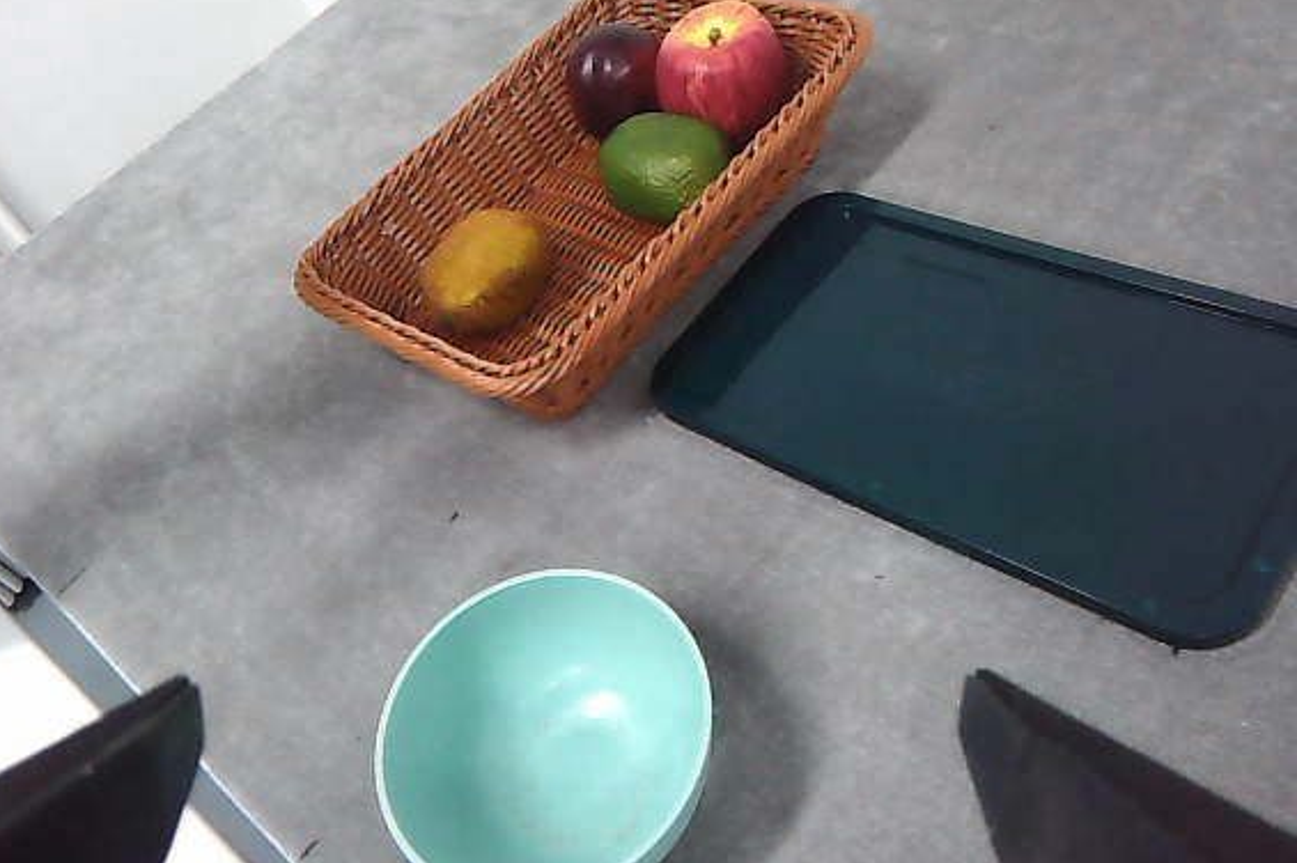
[request] Would the golden fruit make it through a 3cm-wide passage? (yes/no)
[reply] No
[request] Depth estimate for the dark flat plate, please. I need it in cm. A rough figure will do. Number only.
[reply] 44
[request] Which has the larger distance to the camera, the green fruit at (x=659, y=159) or the bowl?
[reply] green fruit
